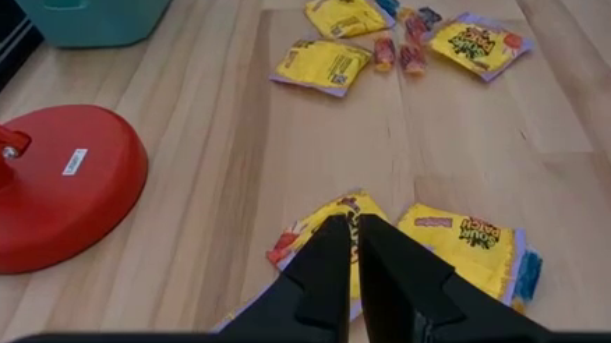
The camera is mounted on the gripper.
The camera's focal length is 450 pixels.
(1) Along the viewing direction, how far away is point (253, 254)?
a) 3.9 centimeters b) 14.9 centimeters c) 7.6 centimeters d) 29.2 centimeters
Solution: d
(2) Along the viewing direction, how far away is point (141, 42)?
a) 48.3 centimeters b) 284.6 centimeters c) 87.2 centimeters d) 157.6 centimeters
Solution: a
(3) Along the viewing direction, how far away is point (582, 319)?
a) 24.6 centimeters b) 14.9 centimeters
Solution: a
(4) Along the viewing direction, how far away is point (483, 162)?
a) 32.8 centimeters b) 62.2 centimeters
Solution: a
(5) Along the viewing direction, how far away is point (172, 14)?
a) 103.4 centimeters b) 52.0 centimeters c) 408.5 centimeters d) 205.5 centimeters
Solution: b
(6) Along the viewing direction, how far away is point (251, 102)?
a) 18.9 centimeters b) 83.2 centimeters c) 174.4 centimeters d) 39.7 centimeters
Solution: d
